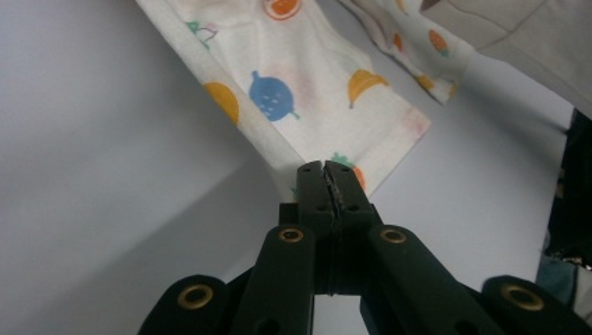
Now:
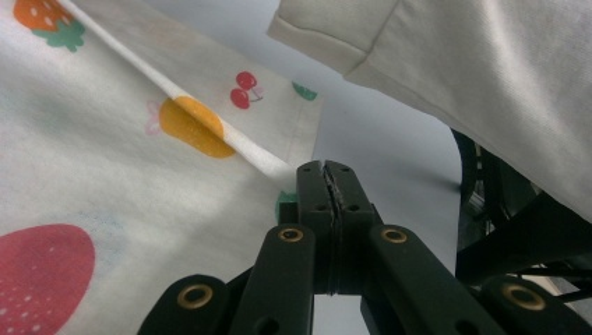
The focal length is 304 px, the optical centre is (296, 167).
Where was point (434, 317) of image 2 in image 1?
on the gripper
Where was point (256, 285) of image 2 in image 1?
on the gripper
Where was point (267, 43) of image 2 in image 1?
out of view
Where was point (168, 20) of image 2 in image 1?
out of view
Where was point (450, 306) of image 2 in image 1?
on the gripper
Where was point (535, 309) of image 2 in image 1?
on the gripper
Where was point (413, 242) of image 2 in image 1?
on the gripper
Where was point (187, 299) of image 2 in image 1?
on the gripper
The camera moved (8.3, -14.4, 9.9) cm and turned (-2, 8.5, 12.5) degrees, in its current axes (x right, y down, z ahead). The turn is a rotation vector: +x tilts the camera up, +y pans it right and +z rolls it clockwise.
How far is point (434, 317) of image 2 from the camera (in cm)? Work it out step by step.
Match in image 1: it moves with the camera, so can't triangulate
Estimated depth ≈ 4.8 cm
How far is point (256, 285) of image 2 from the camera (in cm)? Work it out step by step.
Match in image 1: it moves with the camera, so can't triangulate
Estimated depth ≈ 5.7 cm
